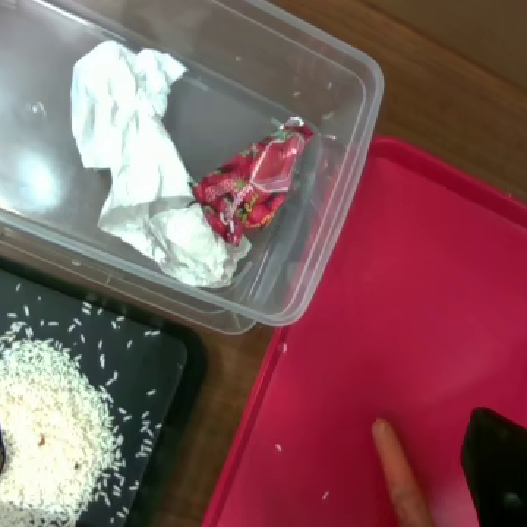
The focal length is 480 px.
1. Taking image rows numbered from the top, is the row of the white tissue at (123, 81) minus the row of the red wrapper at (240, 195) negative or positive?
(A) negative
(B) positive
A
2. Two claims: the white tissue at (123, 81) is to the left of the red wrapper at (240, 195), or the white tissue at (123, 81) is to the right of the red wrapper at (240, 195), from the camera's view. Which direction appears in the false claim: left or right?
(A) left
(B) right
B
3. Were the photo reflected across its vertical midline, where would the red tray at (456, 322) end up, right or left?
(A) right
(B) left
B
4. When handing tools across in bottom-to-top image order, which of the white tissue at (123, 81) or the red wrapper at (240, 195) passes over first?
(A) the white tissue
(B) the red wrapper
B
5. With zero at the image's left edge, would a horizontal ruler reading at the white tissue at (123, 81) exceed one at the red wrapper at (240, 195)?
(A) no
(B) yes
A
